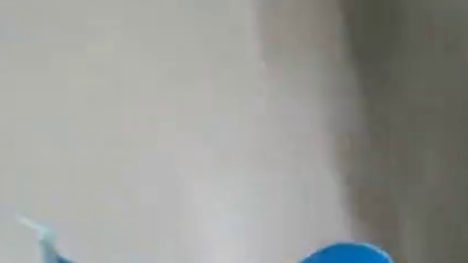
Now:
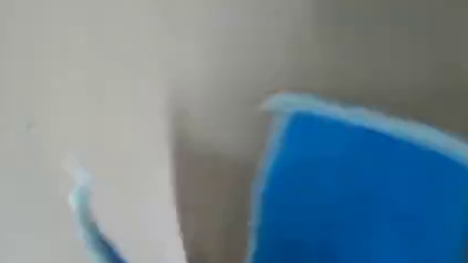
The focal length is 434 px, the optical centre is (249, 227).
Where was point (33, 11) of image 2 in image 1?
[64, 85]
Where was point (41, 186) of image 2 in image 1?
[74, 155]
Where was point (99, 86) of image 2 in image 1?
[93, 110]
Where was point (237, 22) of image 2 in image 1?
[140, 78]
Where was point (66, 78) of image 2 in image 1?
[79, 109]
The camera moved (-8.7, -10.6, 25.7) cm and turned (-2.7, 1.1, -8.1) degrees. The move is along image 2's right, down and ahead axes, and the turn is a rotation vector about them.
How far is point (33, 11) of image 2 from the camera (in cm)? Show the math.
Same point in image 1: (64, 85)
Lens distortion: small
Without the rotation = (64, 85) rotated by (2.7, -1.1, 8.1) degrees = (75, 35)
Shift in x = 75 - 33 = 42 px
Pixels from centre = 75 - 249 = -174 px
Depth = (focal length × move right - pixels from centre × move ahead) / shift = (434 × (-8.7) - (-174) × 25.7) / 42 = (-3775.8 - (-4471.8)) / 42 = 696 / 42 = 16.6 cm
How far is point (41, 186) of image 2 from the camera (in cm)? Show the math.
Same point in image 1: (74, 155)
Lens distortion: small
Without the rotation = (74, 155) rotated by (2.7, -1.1, 8.1) degrees = (76, 108)
Shift in y = 108 - 186 = -78 px
Pixels from centre = 108 - 227 = -119 px
Depth = (focal length × move down - pixels from centre × move ahead) / shift = (434 × (-10.6) - (-119) × 25.7) / (-78) = (-4600.4 - (-3058.3)) / (-78) = -1542.1 / (-78) = 19.8 cm
